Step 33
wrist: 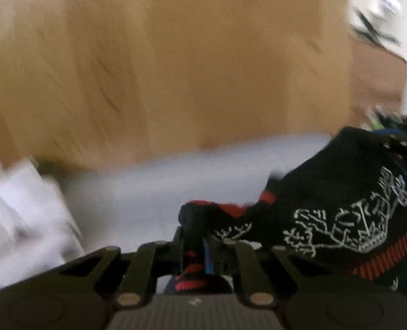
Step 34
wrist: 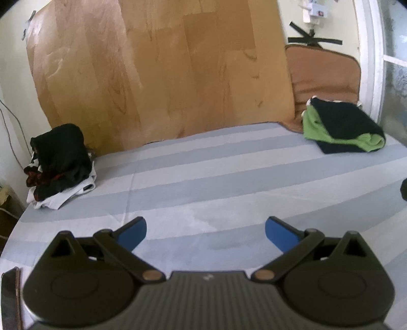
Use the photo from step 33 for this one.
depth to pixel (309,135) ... 41.9 cm.
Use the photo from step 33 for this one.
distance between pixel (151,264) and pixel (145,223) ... 18.3 cm.
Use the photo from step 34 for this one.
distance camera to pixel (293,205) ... 25.7 cm.
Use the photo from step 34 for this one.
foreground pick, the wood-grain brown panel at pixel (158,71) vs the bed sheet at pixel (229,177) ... The bed sheet.
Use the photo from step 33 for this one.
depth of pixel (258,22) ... 32.5 cm.
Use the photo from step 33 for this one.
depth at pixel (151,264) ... 7.7 cm.
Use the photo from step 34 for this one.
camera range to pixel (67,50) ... 33.7 cm.
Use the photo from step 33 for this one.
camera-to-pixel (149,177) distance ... 33.0 cm.
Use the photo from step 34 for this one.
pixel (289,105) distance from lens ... 50.2 cm.
